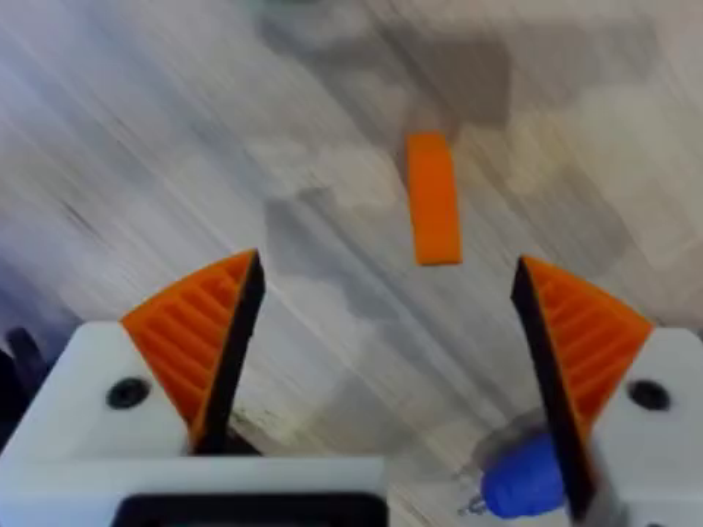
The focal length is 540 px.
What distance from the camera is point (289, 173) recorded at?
30.6cm

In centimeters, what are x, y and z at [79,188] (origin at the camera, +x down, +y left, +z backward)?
(-4.4, 15.6, -31.6)

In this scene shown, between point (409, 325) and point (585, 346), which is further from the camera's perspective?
point (409, 325)

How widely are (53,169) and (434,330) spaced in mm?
244

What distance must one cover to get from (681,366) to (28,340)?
0.34 meters

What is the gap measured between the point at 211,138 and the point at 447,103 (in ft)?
0.43

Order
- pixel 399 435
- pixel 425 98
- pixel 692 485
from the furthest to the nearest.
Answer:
1. pixel 399 435
2. pixel 425 98
3. pixel 692 485

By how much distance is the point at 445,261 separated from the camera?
0.23m

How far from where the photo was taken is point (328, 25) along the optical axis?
0.28 m

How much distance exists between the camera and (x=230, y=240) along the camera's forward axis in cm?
32.4

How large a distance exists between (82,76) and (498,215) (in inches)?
9.50

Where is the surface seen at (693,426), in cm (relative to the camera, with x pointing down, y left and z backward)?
(3.0, -6.3, -9.5)

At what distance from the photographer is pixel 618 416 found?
3.87 inches

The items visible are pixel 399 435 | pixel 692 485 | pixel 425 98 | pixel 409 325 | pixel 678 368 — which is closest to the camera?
pixel 692 485

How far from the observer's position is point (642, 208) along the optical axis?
302 millimetres

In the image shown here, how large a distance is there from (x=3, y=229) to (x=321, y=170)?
193 mm

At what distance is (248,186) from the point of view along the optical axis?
1.020ft

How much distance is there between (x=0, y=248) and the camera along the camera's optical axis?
334mm

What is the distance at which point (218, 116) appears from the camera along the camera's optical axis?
11.67 inches

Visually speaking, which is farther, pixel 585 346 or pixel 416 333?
pixel 416 333

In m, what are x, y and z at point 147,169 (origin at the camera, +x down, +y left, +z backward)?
(-0.054, 0.116, -0.310)

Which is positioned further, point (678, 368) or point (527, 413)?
point (527, 413)

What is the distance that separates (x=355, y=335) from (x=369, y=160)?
0.12m
